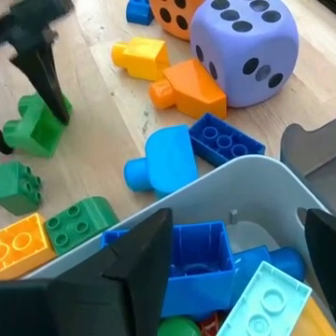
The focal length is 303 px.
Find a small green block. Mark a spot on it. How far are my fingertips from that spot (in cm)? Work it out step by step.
Where the fingertips would meet: at (241, 221), depth ≈ 10.9 cm
Small green block: at (15, 182), depth ≈ 23.3 cm
Ahead = object depth - fingertip depth = 23.3 - 10.9 = 12.4 cm
Right of the fingertips ≈ -16.3 cm
Down from the fingertips ≈ -0.9 cm
Straight-line distance = √(ahead² + right² + down²) = √(12.4² + (-16.3)² + (-0.9)²) = 20.5 cm
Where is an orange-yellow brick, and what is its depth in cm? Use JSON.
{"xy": [1, 247], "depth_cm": 21.4}
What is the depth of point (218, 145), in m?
0.251
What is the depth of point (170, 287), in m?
0.145
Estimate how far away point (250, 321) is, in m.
0.156
